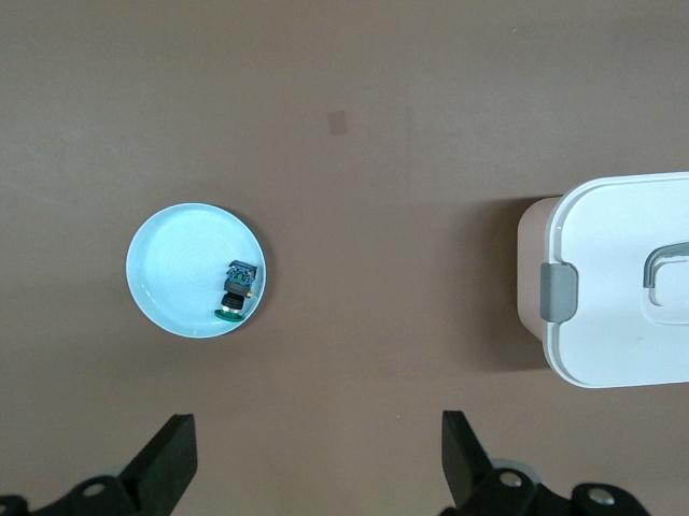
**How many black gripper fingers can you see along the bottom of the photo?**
There are two black gripper fingers.

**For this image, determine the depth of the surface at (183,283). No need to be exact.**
about 58 centimetres

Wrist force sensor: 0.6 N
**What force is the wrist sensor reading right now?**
0.6 N

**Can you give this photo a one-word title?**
Tabletop

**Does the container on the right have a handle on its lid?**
Yes, there is a grey handle on its lid.

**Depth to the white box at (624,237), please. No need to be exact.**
about 44 centimetres

